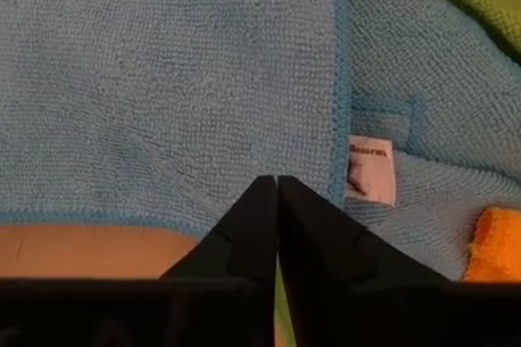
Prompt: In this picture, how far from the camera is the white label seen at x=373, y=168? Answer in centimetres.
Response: 13.8

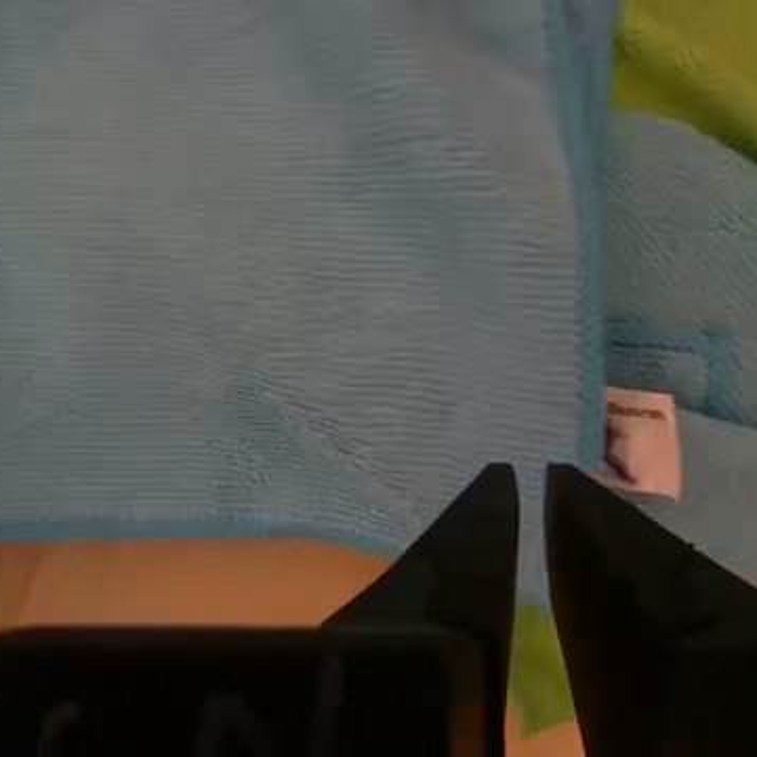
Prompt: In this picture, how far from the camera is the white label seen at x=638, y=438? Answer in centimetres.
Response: 13.8

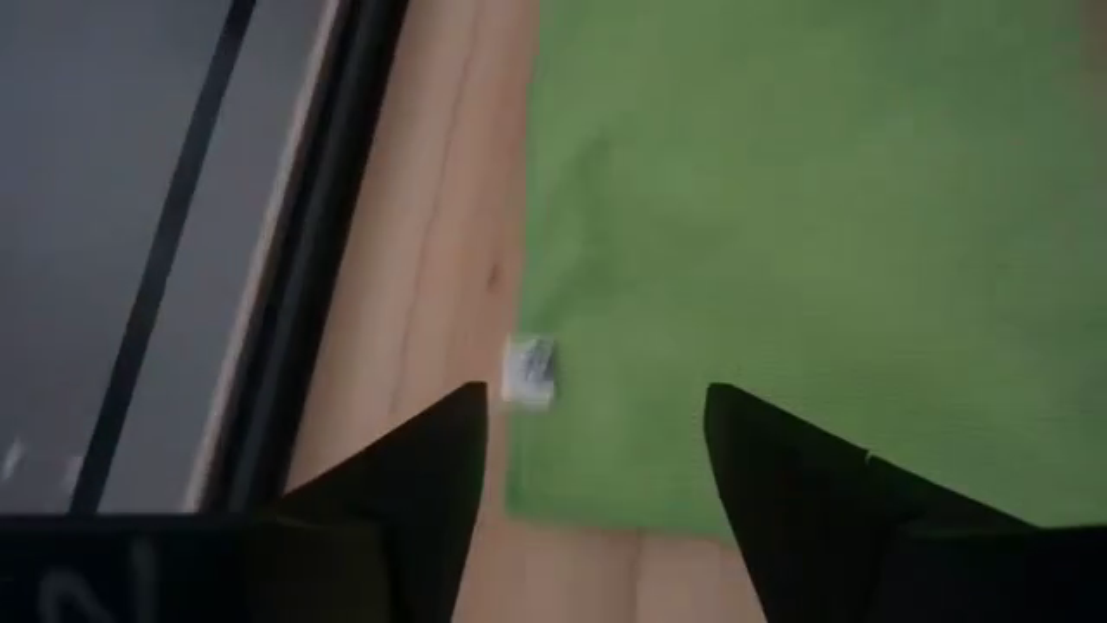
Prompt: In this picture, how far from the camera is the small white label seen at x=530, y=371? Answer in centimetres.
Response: 19.0

